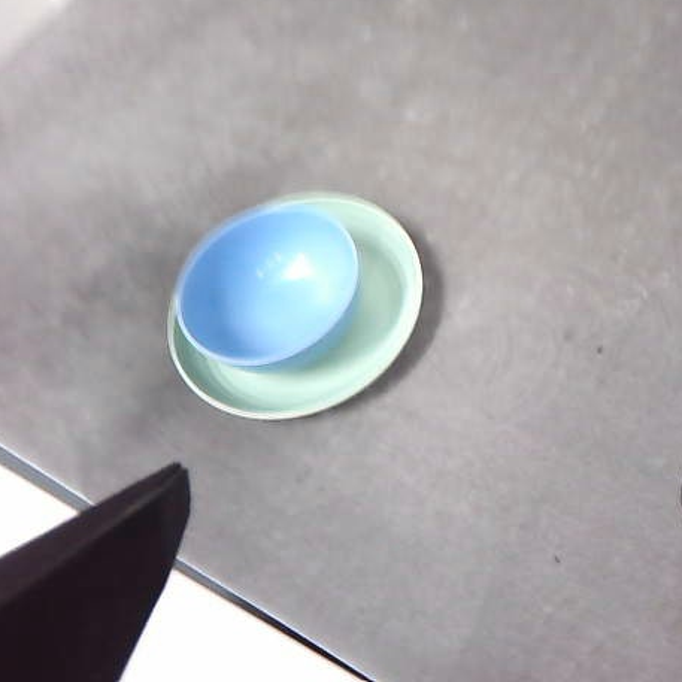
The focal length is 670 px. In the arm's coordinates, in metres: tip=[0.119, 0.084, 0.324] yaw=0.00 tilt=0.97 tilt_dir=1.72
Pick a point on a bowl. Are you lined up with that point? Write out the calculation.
Bowl: pixel (266, 285)
Going straight down, the gripper lands at: (551, 675)
Offset right in the image ≈ -0.199 m
Offset up in the image ≈ 0.275 m
Image right, in the arm's axes = (cos(yaw), sin(yaw)) = (cos(0.00), sin(0.00)) = (1.000, 0.000)
Image up, in the arm's axes = (-sin(yaw), cos(yaw)) = (0.000, 1.000)
Move = offset right × image right + offset up × image up = -0.199 × (1.000, 0.000) + 0.275 × (0.000, 1.000) = (-0.199, 0.275) m
Target = tip + move = (0.119, 0.084) + (-0.199, 0.275) = (-0.080, 0.359) m
Distance to move = √((-0.199)² + 0.275²) = 0.339 m
Lined up (within 0.02 m)? 0.339 ≥ 0.02, so no
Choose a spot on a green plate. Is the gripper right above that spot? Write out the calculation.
Green plate: pixel (276, 394)
Going straight down, the gripper lands at: (551, 675)
Offset right in the image ≈ -0.185 m
Offset up in the image ≈ 0.186 m
Image right, in the arm's axes = (cos(yaw), sin(yaw)) = (cos(0.00), sin(0.00)) = (1.000, 0.000)
Image up, in the arm's axes = (-sin(yaw), cos(yaw)) = (0.000, 1.000)
Move = offset right × image right + offset up × image up = -0.185 × (1.000, 0.000) + 0.186 × (0.000, 1.000) = (-0.185, 0.186) m
Target = tip + move = (0.119, 0.084) + (-0.185, 0.186) = (-0.066, 0.270) m
Distance to move = √((-0.185)² + 0.186²) = 0.262 m
Lined up (within 0.02 m)? 0.262 ≥ 0.02, so no
